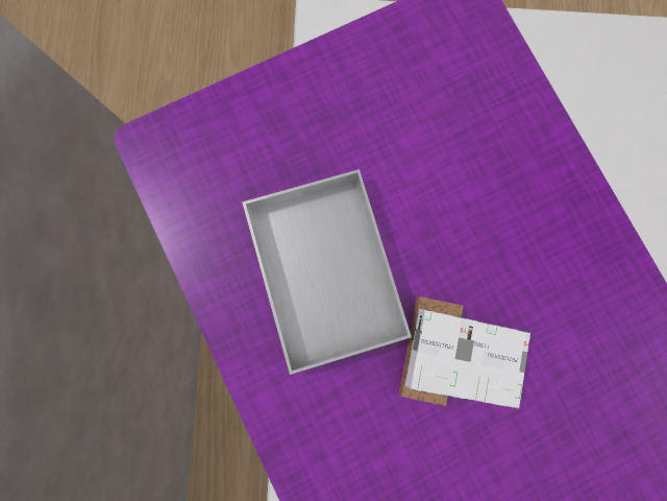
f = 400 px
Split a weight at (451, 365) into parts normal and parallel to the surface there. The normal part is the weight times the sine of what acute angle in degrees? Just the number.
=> 79
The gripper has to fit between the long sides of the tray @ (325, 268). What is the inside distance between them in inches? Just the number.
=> 3.9
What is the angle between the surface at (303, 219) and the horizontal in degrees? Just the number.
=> 0
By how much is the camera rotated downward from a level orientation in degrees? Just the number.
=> 83
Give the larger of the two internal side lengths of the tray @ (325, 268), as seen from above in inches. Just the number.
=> 5.7
